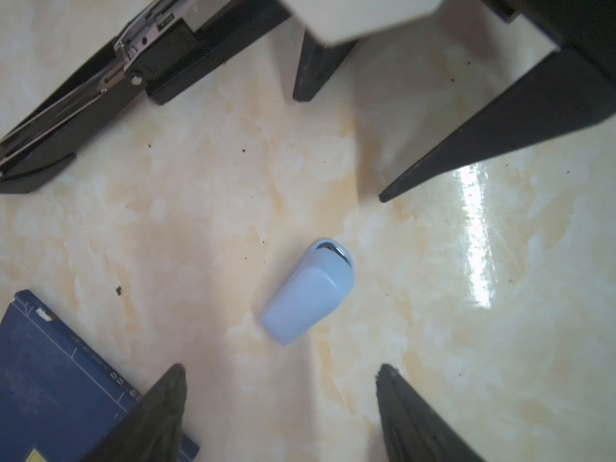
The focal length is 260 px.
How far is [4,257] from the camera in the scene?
19.0 cm

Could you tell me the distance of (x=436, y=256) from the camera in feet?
0.507

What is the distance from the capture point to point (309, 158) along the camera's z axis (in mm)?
157

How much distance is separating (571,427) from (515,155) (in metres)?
0.138

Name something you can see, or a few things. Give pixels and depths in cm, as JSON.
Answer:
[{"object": "dark blue book", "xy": [38, 381], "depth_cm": 18.1}, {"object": "small pale blue plastic stapler", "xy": [309, 298], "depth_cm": 12.8}]

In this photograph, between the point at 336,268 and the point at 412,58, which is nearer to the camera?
the point at 336,268

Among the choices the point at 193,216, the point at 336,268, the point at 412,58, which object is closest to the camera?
the point at 336,268

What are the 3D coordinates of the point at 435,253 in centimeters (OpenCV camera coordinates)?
(7.0, 1.2, 15.5)

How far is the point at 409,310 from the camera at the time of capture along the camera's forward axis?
15.9cm

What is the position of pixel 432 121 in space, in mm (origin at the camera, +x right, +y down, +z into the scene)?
(66, -56, 149)

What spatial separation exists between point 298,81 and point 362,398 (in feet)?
0.582

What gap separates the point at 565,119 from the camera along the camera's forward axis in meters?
0.079

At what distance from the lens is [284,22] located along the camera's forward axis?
0.499 ft

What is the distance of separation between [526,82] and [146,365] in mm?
248

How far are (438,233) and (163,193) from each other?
0.572 ft

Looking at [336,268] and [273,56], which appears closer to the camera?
[336,268]

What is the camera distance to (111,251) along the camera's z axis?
0.584 ft

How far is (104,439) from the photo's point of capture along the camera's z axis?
58mm
